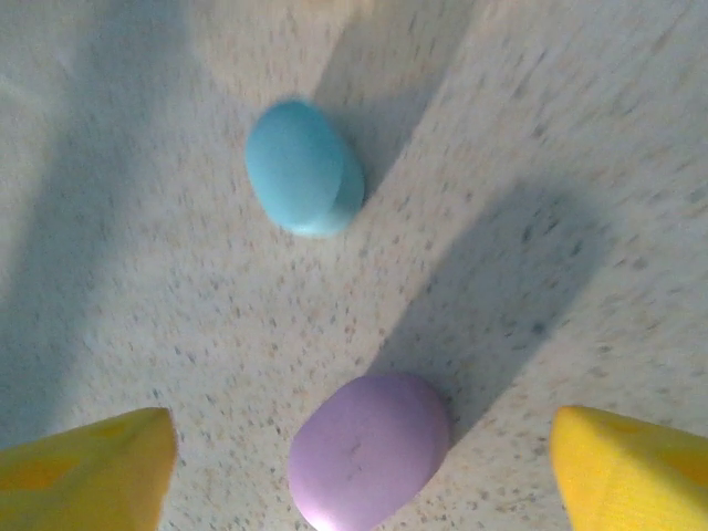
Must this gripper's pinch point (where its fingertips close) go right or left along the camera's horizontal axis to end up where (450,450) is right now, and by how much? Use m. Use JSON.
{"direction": "right", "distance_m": 0.031}

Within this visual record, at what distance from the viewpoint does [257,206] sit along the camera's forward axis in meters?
0.209

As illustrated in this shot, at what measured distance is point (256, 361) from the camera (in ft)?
0.641

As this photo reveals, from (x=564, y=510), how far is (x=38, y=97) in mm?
435

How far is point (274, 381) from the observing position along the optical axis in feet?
0.619

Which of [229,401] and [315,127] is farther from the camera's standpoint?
[229,401]

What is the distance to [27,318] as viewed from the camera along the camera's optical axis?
0.983 ft

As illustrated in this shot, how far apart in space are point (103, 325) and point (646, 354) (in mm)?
269

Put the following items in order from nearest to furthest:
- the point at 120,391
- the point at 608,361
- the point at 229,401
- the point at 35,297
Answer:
the point at 608,361, the point at 229,401, the point at 120,391, the point at 35,297

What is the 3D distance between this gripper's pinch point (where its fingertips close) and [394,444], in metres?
0.041

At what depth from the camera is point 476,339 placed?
5.90 inches

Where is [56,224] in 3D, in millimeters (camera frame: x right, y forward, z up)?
(-208, 299, 32)

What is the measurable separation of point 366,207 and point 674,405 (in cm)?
12.2

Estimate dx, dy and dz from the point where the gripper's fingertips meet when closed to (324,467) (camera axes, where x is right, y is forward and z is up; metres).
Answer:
(-0.011, 0.040, -0.026)

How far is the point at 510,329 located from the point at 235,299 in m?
0.126

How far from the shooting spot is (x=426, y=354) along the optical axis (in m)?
0.158

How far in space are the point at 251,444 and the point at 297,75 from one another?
173 millimetres

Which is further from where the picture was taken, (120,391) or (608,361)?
(120,391)

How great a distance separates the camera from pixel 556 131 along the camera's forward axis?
147mm

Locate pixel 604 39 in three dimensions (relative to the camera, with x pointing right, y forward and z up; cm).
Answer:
(8.4, 14.4, 7.8)

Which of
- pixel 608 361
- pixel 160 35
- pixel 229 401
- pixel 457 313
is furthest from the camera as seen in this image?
pixel 160 35

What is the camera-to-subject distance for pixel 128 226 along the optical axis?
10.13 inches

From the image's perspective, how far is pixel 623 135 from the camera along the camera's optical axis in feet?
0.450

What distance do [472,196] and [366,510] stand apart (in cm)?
11.0

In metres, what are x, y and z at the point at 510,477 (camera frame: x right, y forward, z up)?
(0.050, 0.138, -0.067)

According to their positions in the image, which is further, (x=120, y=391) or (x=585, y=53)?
(x=120, y=391)

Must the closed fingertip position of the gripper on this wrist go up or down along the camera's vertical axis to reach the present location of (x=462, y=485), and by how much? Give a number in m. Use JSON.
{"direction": "down", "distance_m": 0.038}
